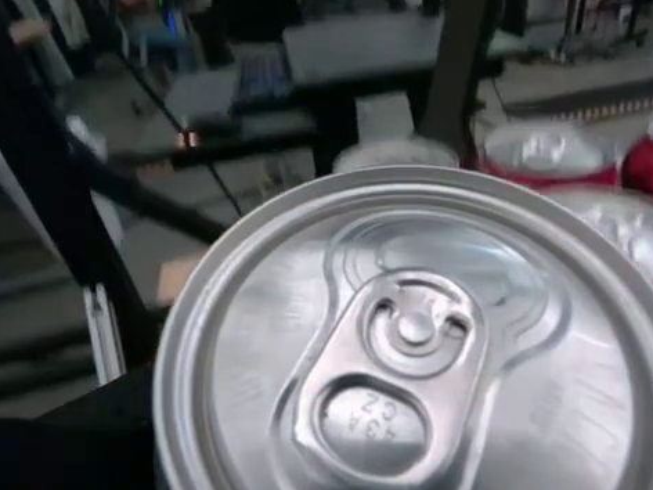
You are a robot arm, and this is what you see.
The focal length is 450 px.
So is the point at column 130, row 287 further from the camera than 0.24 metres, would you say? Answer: yes
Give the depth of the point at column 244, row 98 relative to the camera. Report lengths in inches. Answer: 36.7 inches
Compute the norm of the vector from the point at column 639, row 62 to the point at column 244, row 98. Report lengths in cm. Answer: 385.9 centimetres
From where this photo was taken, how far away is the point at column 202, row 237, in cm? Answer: 42.2 centimetres
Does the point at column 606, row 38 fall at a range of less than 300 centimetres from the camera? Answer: no
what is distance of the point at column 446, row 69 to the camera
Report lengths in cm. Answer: 46.0 centimetres
